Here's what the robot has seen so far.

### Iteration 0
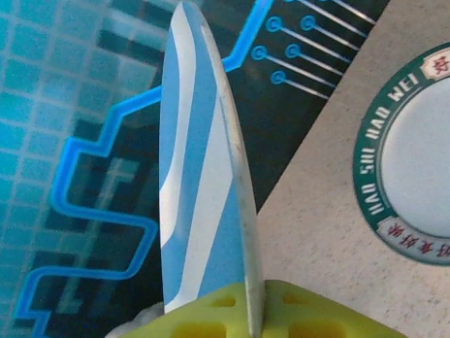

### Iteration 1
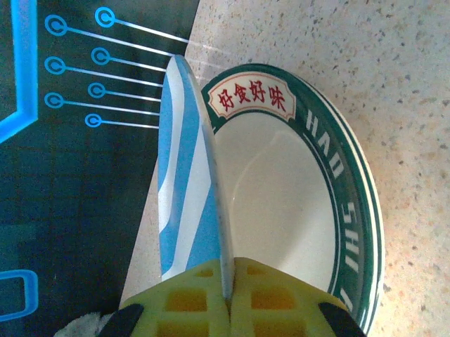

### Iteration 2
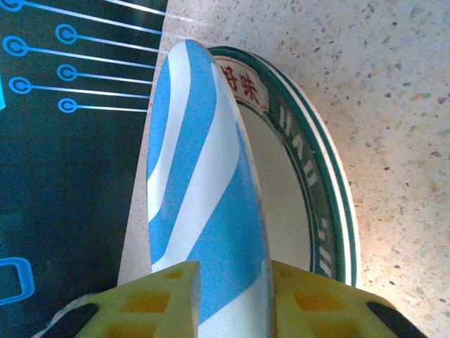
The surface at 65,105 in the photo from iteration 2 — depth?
Around 0.289 m.
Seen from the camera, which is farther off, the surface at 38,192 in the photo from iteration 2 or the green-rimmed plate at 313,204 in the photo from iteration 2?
The surface at 38,192 in the photo from iteration 2.
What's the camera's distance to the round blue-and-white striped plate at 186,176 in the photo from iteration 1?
Around 0.159 m.
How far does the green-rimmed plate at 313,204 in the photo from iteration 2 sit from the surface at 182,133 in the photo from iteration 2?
Around 0.073 m.
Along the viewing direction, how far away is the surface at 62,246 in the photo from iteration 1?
Around 0.408 m.
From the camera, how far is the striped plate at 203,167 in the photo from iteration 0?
Around 0.149 m.
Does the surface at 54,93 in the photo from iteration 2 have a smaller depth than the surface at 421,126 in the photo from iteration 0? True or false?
True.
